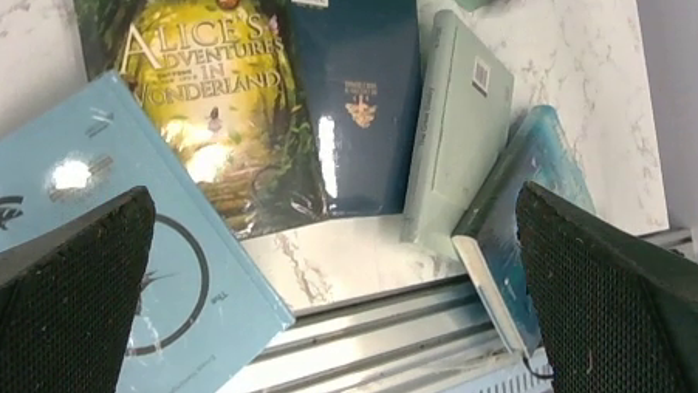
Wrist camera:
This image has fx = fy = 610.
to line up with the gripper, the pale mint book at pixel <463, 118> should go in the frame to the left.
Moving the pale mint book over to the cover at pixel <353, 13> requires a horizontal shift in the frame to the left.
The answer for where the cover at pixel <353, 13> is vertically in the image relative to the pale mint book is up.
